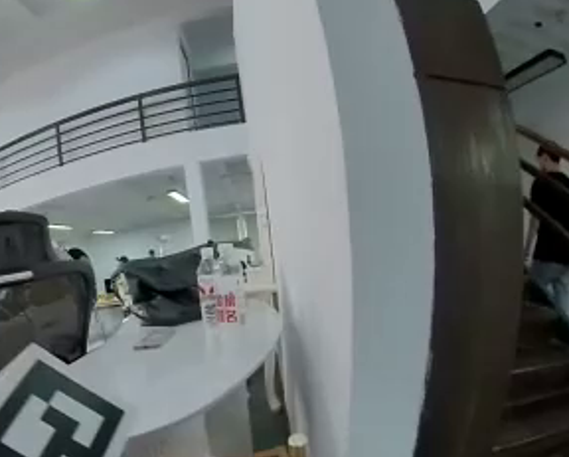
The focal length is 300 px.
[INFO] the point at (139,143) range from camera: 4181 millimetres
[INFO] more remote of the point at (326,222) and the point at (350,396): The point at (326,222)
[INFO] the point at (447,95) depth value: 355 millimetres
[INFO] which nearer the point at (471,353) vs the point at (226,157): The point at (471,353)
[INFO] spatial distance the point at (471,353) to the point at (326,222): 255 millimetres
[INFO] the point at (170,62) depth (from camera): 4388 millimetres
[INFO] straight-line distance the point at (447,95) to the point at (139,143): 4583 millimetres
